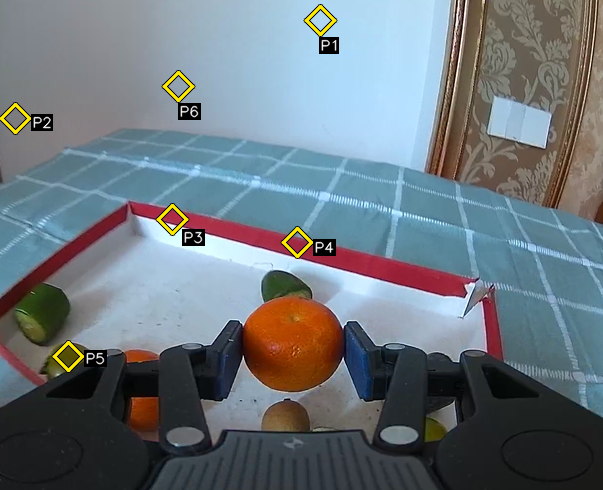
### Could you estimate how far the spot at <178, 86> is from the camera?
About 73.7 cm.

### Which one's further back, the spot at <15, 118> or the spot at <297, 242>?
The spot at <15, 118>.

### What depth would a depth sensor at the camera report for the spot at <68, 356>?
About 16.2 cm.

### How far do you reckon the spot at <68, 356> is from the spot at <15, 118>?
About 98.0 cm.

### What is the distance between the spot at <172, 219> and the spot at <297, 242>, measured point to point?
About 11.2 cm.

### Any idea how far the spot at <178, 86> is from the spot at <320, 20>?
About 34.8 cm.

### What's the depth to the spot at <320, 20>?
About 66.5 cm.

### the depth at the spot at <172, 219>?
About 30.3 cm.

